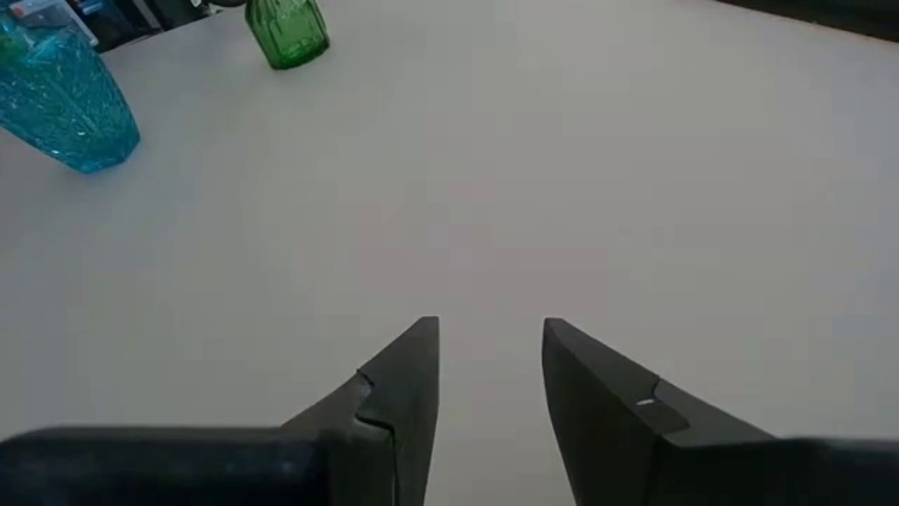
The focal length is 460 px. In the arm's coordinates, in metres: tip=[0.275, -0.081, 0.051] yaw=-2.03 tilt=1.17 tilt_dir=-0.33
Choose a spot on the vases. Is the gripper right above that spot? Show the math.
Vases: at (288, 33)
Going straight down, the gripper lands at: (534, 431)
Offset right in the picture ≈ -0.169 m
Offset up in the picture ≈ 0.362 m
Picture right, in the arm's axes = (cos(yaw), sin(yaw)) = (cos(-2.03), sin(-2.03)) = (-0.443, -0.896)
Picture up, in the arm's axes = (-sin(yaw), cos(yaw)) = (0.896, -0.443)
Move = offset right × picture right + offset up × picture up = -0.169 × (-0.443, -0.896) + 0.362 × (0.896, -0.443) = (0.399, -0.009) m
New position = tip + move = (0.275, -0.081) + (0.399, -0.009) = (0.674, -0.090) m
Length of the move = √(0.399² + (-0.009)²) = 0.399 m
Lined up (within 0.02 m)? 0.399 ≥ 0.02, so no
